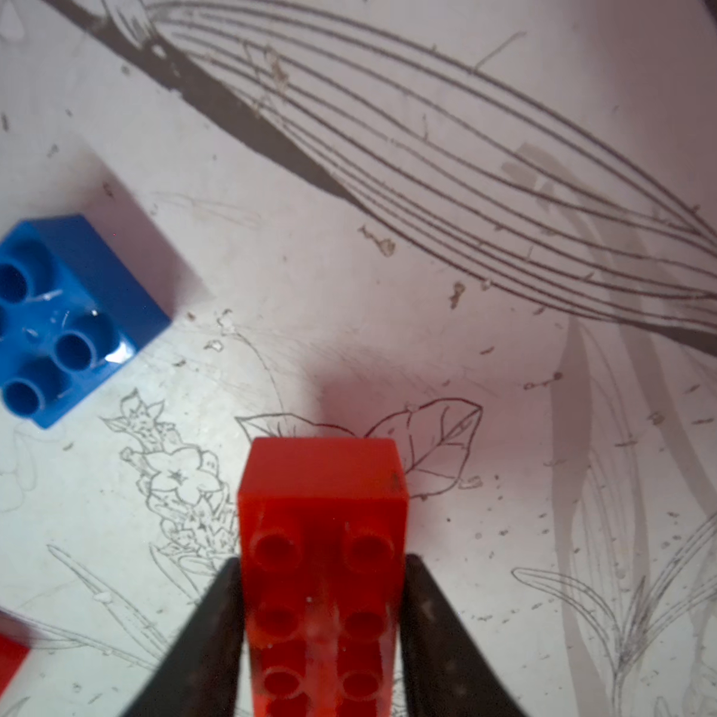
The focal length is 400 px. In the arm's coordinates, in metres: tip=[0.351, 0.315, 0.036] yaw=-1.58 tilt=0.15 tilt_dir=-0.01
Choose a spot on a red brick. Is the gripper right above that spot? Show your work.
Red brick: pixel (320, 558)
Going straight down, the gripper lands at: (326, 580)
Error right in the picture ≈ -0.001 m
Error up in the picture ≈ 0.017 m
Picture right, in the arm's axes = (cos(yaw), sin(yaw)) = (cos(-1.58), sin(-1.58)) = (-0.009, -1.000)
Picture up, in the arm's axes = (-sin(yaw), cos(yaw)) = (1.000, -0.009)
Move = error right × picture right + error up × picture up = -0.001 × (-0.009, -1.000) + 0.017 × (1.000, -0.009) = (0.017, 0.001) m
New position = tip + move = (0.351, 0.315) + (0.017, 0.001) = (0.368, 0.316) m
Distance to move = √(0.017² + 0.001²) = 0.017 m
Lined up (within 0.02 m)? 0.017 < 0.02, so yes
